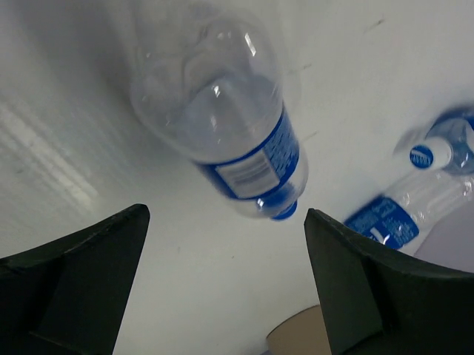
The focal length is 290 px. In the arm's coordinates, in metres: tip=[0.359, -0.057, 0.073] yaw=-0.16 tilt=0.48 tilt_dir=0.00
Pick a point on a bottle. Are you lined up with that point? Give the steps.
Bottle: pixel (206, 90)
Where the gripper would land: (214, 194)
Gap right in the image: about 0.015 m (measured parallel to the ground, though from here the point appears left of the landing spot)
Gap up in the image: about 0.037 m
Image right, in the arm's axes = (cos(yaw), sin(yaw)) = (cos(-0.16), sin(-0.16)) = (0.987, -0.159)
Image up, in the arm's axes = (-sin(yaw), cos(yaw)) = (0.159, 0.987)
Move = gap right * image right + gap up * image up = 0.015 * (0.987, -0.159) + 0.037 * (0.159, 0.987) = (0.021, 0.034) m
Goal = tip + move = (0.359, -0.057) + (0.021, 0.034) = (0.380, -0.023) m
Length of the move = sqrt(0.021^2 + 0.034^2) = 0.040 m
Lined up (within 0.02 m)? 0.040 >= 0.02, so no
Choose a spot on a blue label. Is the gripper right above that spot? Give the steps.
Blue label: pixel (254, 175)
Where the gripper would land: (214, 194)
Gap right in the image: about 0.017 m
Gap up in the image: about 0.018 m
Image right, in the arm's axes = (cos(yaw), sin(yaw)) = (cos(-0.16), sin(-0.16)) = (0.987, -0.159)
Image up, in the arm's axes = (-sin(yaw), cos(yaw)) = (0.159, 0.987)
Move = gap right * image right + gap up * image up = 0.017 * (0.987, -0.159) + 0.018 * (0.159, 0.987) = (0.020, 0.015) m
Goal = tip + move = (0.359, -0.057) + (0.020, 0.015) = (0.379, -0.042) m
Length of the move = sqrt(0.020^2 + 0.015^2) = 0.025 m
Lined up (within 0.02 m)? 0.025 >= 0.02, so no
